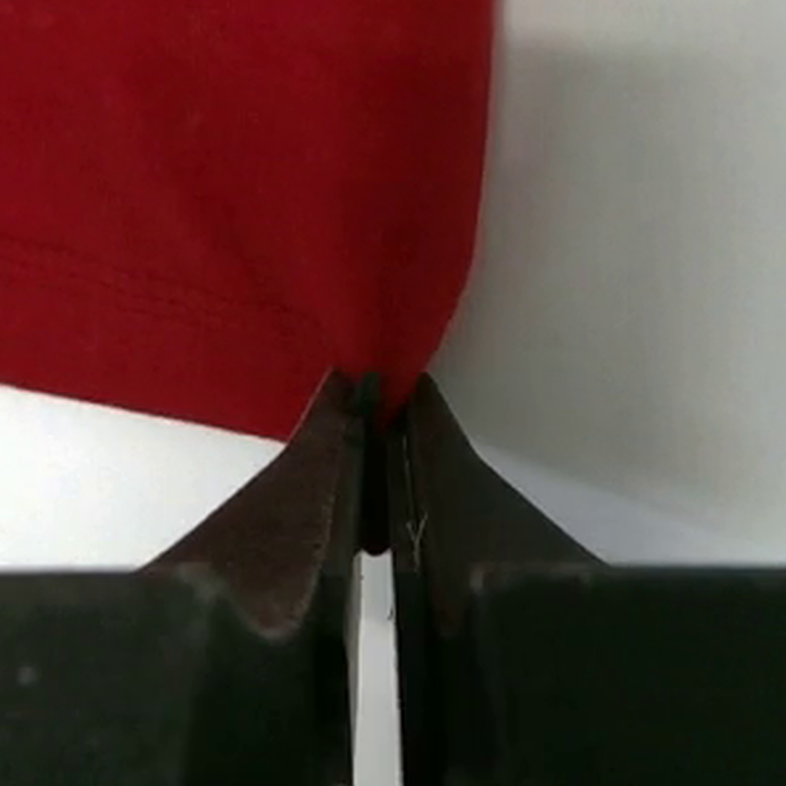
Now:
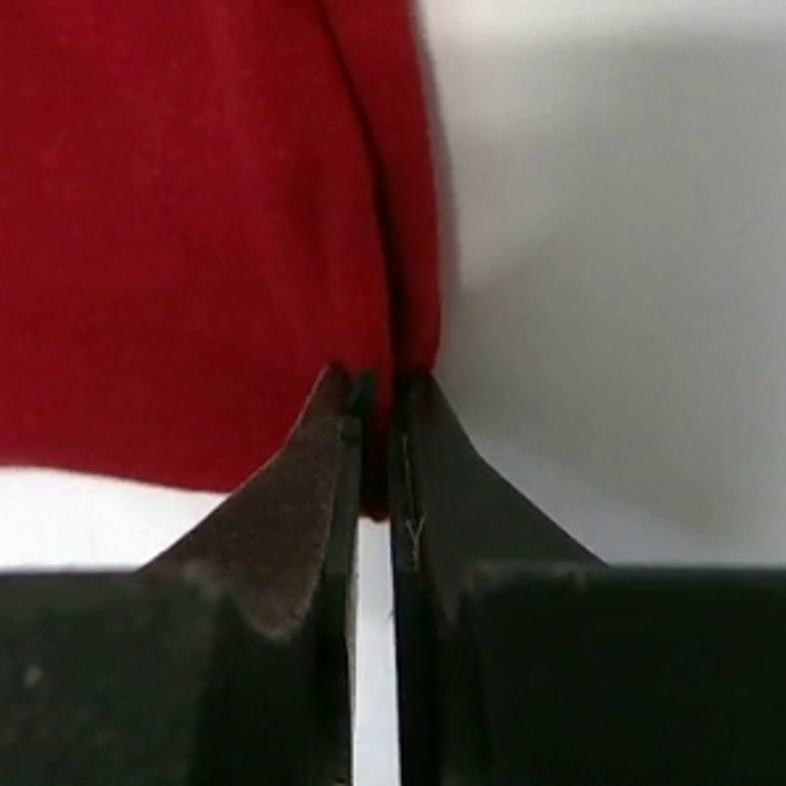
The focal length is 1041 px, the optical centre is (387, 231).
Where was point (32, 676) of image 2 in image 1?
on the gripper
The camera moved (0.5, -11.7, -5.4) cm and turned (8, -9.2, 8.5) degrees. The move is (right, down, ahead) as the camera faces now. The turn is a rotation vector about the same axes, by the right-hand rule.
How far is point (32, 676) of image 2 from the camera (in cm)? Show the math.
Match in image 1: it moves with the camera, so can't triangulate
Depth ≈ 3.2 cm
